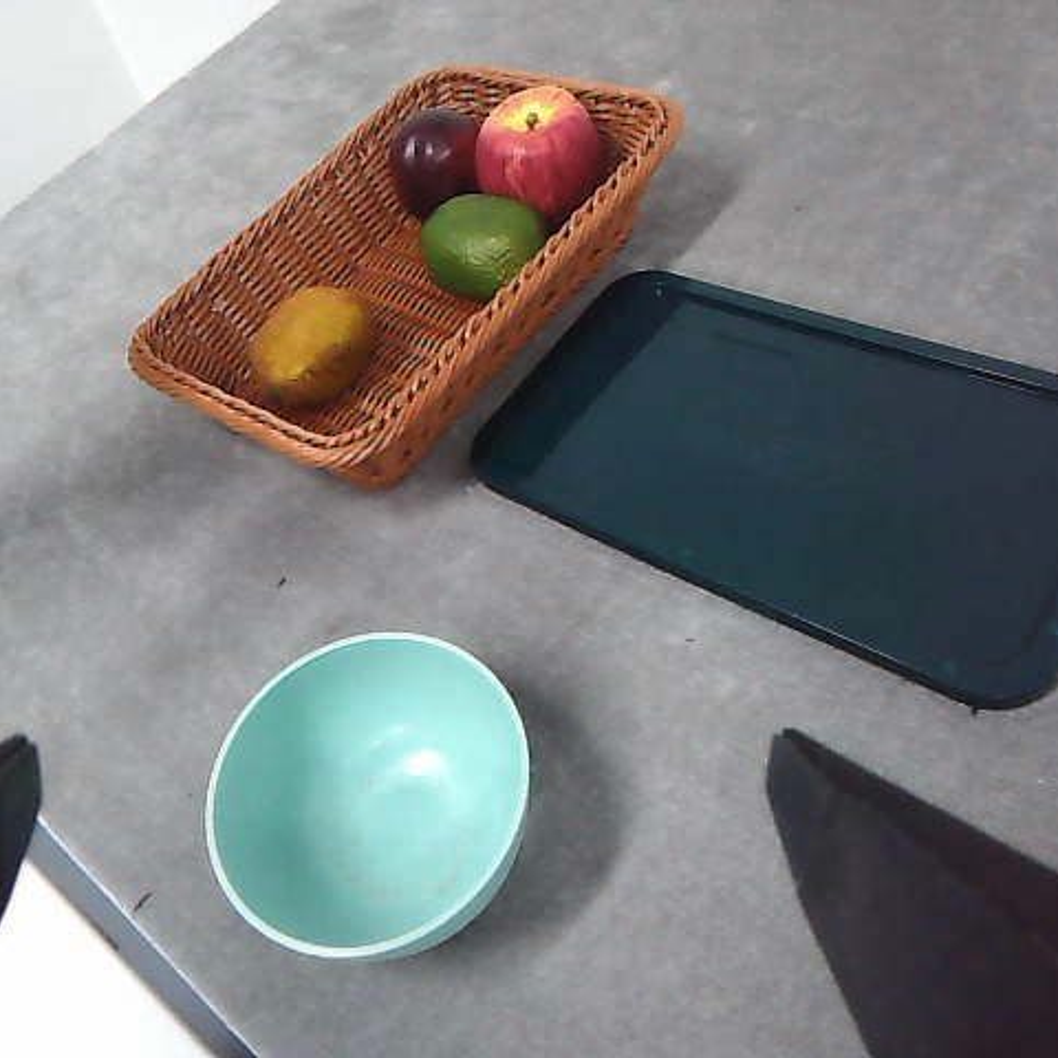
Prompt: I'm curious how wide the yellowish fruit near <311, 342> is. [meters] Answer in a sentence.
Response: From the image, the width of the yellowish fruit near <311, 342> is estimated at 0.070m.

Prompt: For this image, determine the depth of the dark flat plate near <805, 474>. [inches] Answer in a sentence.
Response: The dark flat plate near <805, 474> appears at a camera distance of 17.3in.

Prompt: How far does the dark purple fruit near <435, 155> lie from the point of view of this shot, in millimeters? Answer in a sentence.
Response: The dark purple fruit near <435, 155> lies at roughly 563mm from the camera.

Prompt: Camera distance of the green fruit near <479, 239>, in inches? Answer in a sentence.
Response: The green fruit near <479, 239> lies at roughly 20.6in from the camera.

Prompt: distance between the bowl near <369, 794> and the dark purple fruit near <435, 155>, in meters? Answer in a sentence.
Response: The straight-line distance between the bowl near <369, 794> and the dark purple fruit near <435, 155> is 0.359m.

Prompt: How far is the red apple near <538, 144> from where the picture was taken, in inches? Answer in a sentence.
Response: The camera sees the red apple near <538, 144> at a depth of 20.8in.

